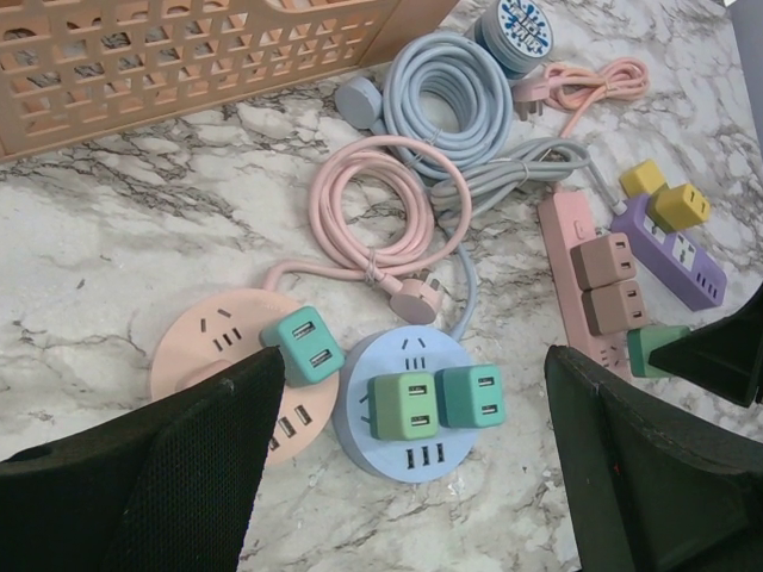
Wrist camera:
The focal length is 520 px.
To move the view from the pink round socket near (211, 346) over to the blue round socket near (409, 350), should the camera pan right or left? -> right
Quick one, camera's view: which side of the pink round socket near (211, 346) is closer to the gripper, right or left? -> right
